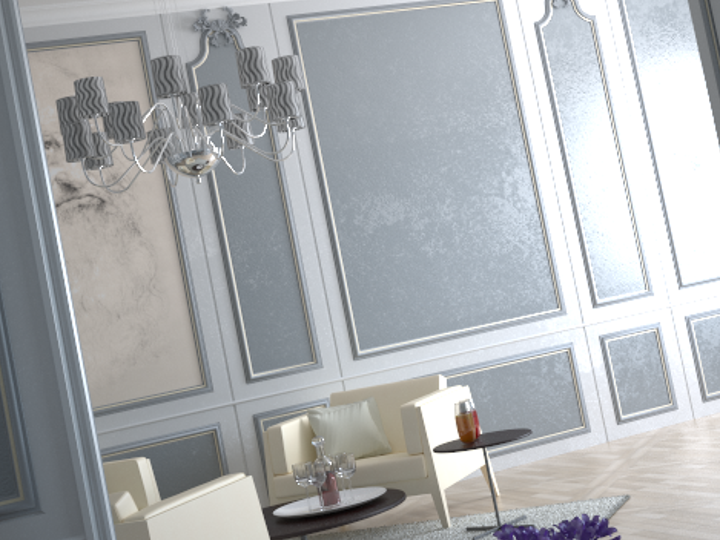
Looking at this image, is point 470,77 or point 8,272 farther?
point 470,77

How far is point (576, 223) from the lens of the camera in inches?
301

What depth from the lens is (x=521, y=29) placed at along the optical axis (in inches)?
301

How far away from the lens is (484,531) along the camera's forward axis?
18.5 feet

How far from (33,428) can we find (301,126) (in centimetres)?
290

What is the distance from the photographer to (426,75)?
7392 millimetres

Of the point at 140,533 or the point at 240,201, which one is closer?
the point at 140,533

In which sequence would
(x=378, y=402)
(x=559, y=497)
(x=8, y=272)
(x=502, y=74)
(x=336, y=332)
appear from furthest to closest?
(x=502, y=74), (x=336, y=332), (x=378, y=402), (x=559, y=497), (x=8, y=272)

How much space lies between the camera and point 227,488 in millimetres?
4440

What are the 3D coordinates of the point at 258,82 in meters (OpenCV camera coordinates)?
(-0.38, -0.71, 5.11)

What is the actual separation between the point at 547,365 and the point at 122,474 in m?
2.58

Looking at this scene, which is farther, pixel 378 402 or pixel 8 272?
pixel 378 402

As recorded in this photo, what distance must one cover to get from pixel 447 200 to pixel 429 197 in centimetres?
11

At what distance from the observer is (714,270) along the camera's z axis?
796 cm

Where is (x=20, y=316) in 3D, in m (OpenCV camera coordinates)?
(-0.72, 0.10, 2.93)

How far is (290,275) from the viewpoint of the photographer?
23.0 feet

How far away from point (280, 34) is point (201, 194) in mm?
961

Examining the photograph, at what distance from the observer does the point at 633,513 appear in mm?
5450

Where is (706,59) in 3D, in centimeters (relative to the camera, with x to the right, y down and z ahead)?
(103, -63, 401)

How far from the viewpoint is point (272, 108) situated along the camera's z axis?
17.2ft

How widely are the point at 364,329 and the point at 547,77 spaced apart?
5.98 feet

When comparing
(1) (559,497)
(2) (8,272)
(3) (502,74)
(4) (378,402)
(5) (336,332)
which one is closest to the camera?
(2) (8,272)

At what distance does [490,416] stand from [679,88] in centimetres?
230
